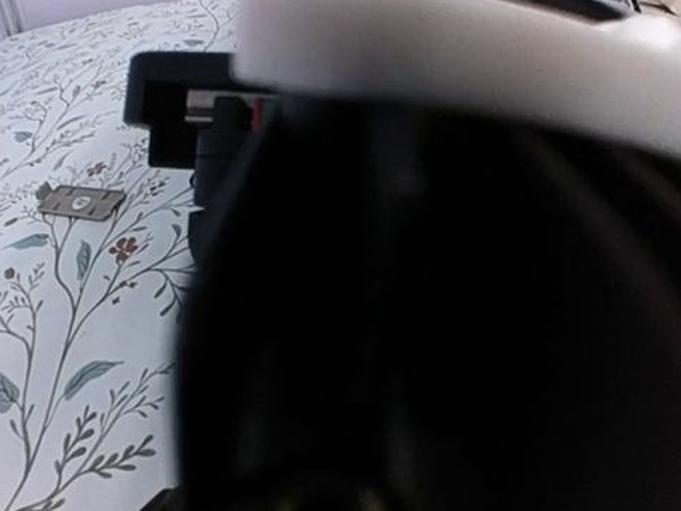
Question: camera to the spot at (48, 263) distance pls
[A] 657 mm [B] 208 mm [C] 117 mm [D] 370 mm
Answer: B

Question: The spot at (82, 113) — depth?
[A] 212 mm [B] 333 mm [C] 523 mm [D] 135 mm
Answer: B

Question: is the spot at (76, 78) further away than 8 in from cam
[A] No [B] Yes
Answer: B

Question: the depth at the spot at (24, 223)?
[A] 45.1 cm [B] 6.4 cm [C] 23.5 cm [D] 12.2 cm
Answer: C

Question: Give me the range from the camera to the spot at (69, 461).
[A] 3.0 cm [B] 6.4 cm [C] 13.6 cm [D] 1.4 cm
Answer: C

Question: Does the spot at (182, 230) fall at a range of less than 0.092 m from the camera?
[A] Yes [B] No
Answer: B

